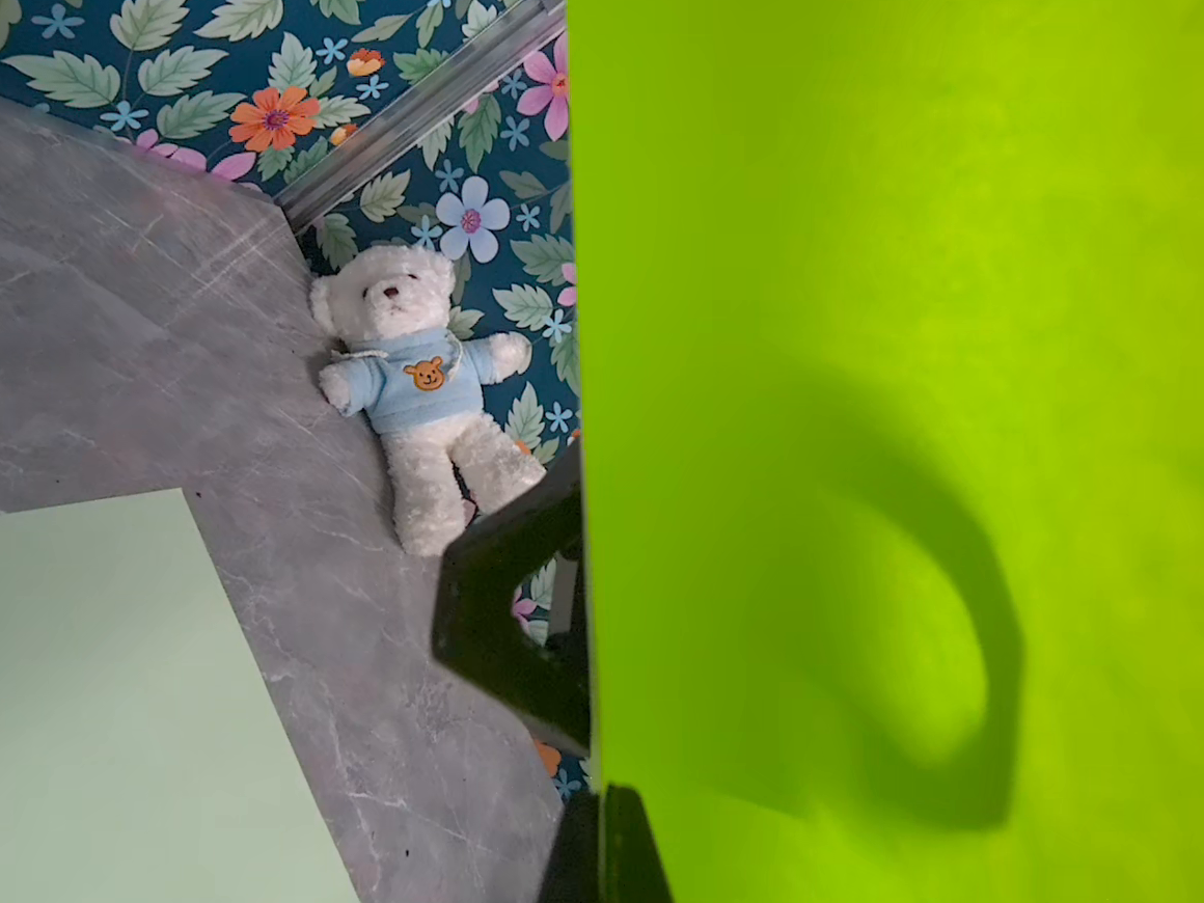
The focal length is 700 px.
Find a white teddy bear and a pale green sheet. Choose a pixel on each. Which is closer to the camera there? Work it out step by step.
White teddy bear: at (408, 375), depth ≈ 71.0 cm
Pale green sheet: at (89, 850), depth ≈ 34.6 cm
Depths: 34.6 < 71.0
Closer: pale green sheet
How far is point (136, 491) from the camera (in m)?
0.462
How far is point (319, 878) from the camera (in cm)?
44.9
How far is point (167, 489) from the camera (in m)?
0.482
